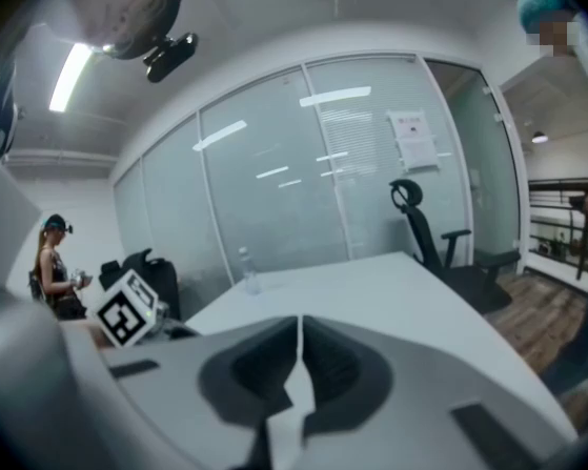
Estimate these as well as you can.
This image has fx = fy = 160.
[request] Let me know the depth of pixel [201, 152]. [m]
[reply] Roughly 1.322 metres.
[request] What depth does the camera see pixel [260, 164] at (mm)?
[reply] Around 1215 millimetres.
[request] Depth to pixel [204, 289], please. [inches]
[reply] The depth is 61.1 inches.
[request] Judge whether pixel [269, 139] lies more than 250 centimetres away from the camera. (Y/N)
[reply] N
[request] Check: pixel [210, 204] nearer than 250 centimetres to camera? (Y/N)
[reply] Y
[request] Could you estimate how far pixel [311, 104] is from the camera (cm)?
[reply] It's 105.1 centimetres away.
